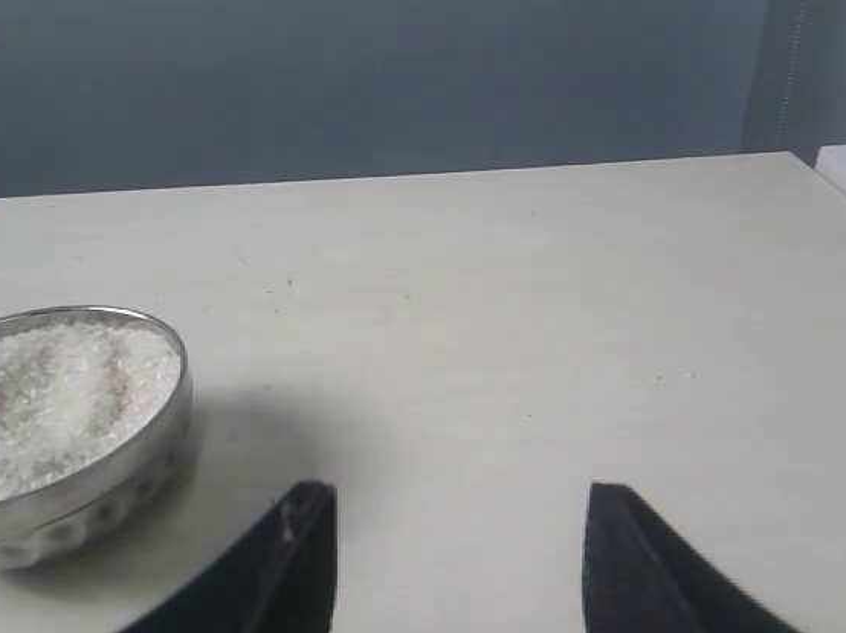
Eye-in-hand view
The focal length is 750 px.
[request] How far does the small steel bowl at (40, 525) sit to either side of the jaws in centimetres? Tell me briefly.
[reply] For the small steel bowl: 15.7 cm to the left.
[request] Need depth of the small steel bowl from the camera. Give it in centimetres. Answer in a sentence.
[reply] Its depth is about 28.2 cm.
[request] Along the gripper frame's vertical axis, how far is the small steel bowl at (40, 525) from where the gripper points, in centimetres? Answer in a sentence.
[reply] In the gripper's own frame, the vertical correction needed to align with the small steel bowl at (40, 525) is 9.3 cm down.
